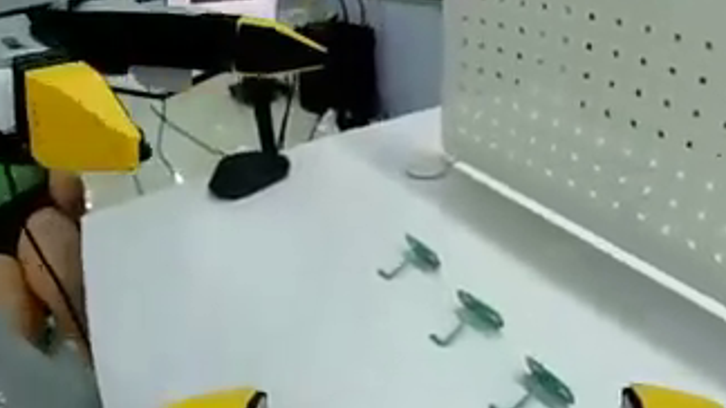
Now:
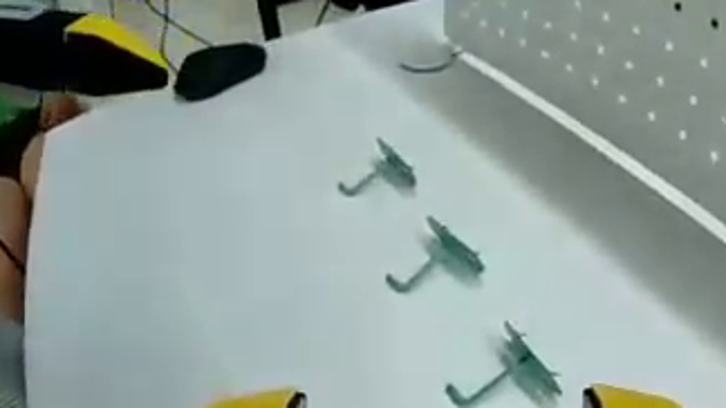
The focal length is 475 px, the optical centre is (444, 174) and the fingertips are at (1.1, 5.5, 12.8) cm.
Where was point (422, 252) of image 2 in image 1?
[454, 318]
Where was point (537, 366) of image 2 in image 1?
[555, 383]
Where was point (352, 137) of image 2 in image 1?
[376, 232]
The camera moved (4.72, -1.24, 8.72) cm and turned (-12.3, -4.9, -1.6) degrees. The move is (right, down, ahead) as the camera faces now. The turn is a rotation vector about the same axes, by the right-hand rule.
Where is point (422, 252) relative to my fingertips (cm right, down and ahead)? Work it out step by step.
Same point in image 1: (454, 318)
Lens distortion: small
With the camera's turn undone = (454, 318) rotated by (12.3, 4.9, 1.6) degrees = (491, 213)
Parallax in x = 491 - 422 = 69 px
Pixels from centre = 491 - 444 = 47 px
Depth = (focal length · move right - pixels from centre · move ahead) / parallax = (475 · 4.72 - 47 · 8.72) / 69 = (2242 - 409.84) / 69 = 1832.16 / 69 = 26.6 cm
Right of the camera = (x - centre x) · depth / focal length = (422 - 444) · 26.6 / 475 = -1.2 cm
Down from the camera = (y - centre y) · depth / focal length = (252 - 174) · 26.6 / 475 = 4.4 cm
From the fingertips = (right, down, depth) - fingertips = (-1.2, 4.4, 26.6) - (1.1, 5.5, 12.8) = (-2.3, -1.1, 13.8) cm
Between the fingers? no
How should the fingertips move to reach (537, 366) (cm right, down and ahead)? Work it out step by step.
Same point in image 1: (555, 383)
Lens distortion: too large to triangulate
Depth ≈ 19.8 cm
Right of the camera ≈ 4.2 cm
Down from the camera ≈ 8.6 cm
From the fingertips = (right, down, depth) - fingertips = (4.2, 8.6, 19.8) - (1.1, 5.5, 12.8) = (3.1, 3.1, 7.0) cm
Between the fingers? no
